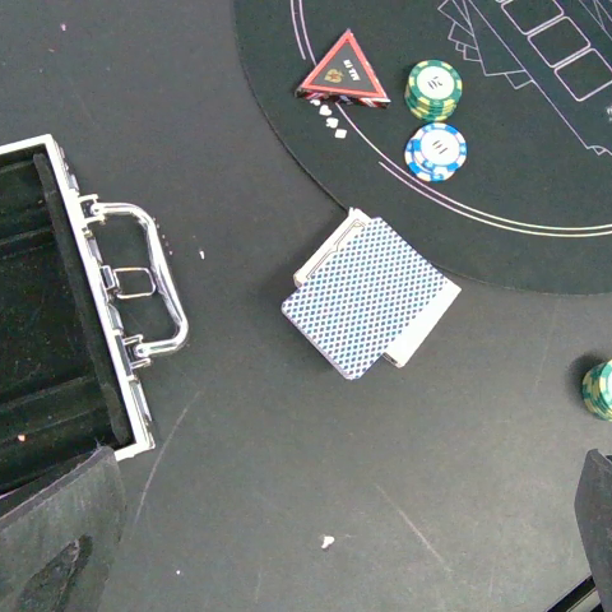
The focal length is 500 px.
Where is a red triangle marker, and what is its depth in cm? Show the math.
Pixel: (343, 77)
Edges: (321, 61), (375, 106)
Apparent size = √((375 - 321)² + (106 - 61)²) = 70 px
Physical size ≈ 5.1 cm
Depth = focal length · physical size / apparent size = 500 · 5.1 / 70 = 36.4 cm
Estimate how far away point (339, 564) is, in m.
0.30
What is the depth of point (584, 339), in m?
0.35
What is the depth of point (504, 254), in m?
0.36
